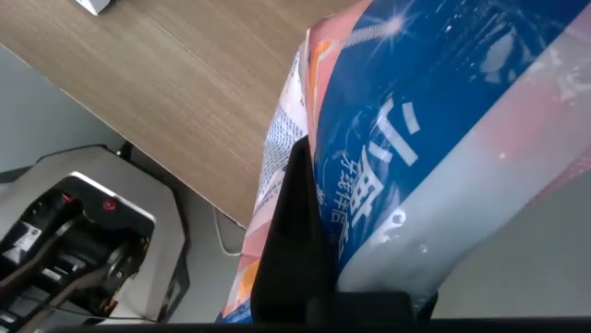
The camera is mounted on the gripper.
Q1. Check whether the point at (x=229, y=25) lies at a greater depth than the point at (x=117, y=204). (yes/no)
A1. no

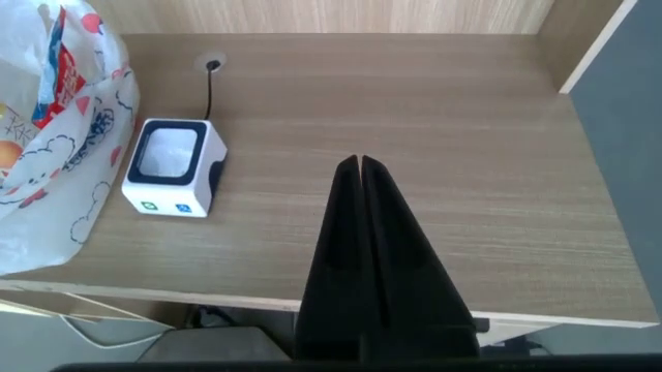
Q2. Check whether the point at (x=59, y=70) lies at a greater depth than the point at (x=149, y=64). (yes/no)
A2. no

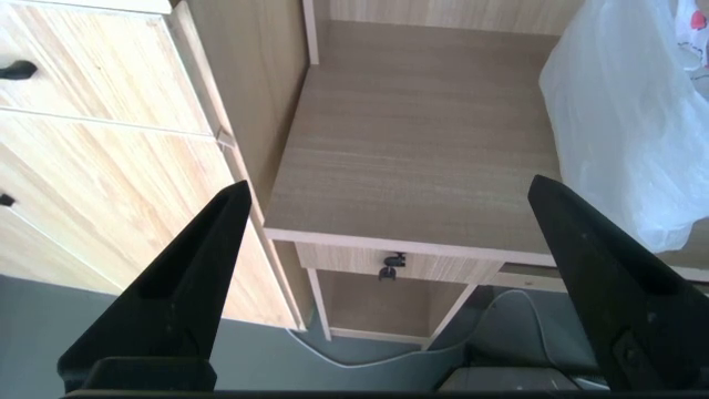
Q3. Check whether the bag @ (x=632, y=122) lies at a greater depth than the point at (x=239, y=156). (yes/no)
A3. no

